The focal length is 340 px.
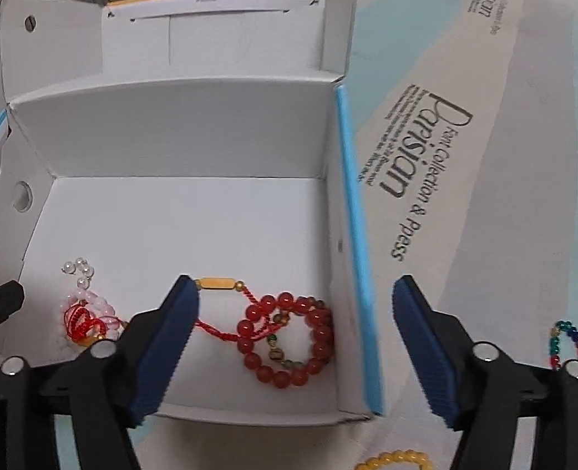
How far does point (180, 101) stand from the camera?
26.1cm

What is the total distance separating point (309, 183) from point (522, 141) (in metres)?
0.309

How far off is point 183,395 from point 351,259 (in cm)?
17.6

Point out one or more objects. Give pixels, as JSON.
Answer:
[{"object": "red bead bracelet", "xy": [290, 337]}]

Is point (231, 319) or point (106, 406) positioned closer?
point (106, 406)

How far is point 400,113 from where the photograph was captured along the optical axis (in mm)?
399

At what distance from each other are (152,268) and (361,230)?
201 mm

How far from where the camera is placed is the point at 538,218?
0.315m

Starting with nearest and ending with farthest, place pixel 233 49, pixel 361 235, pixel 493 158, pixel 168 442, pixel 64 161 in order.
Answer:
pixel 361 235
pixel 168 442
pixel 64 161
pixel 493 158
pixel 233 49

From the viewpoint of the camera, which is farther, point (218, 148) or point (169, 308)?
point (218, 148)

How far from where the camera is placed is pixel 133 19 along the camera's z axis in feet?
1.305

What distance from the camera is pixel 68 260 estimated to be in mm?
296

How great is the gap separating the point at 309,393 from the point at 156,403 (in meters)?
0.194

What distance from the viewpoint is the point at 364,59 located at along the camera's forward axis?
45.8 centimetres

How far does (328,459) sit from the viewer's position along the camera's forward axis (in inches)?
8.67

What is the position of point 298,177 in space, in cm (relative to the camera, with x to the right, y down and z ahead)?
(0.9, -5.8, 34.4)

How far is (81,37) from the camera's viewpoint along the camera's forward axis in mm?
355

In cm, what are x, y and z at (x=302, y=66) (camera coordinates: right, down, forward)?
(1.8, -23.7, 44.3)
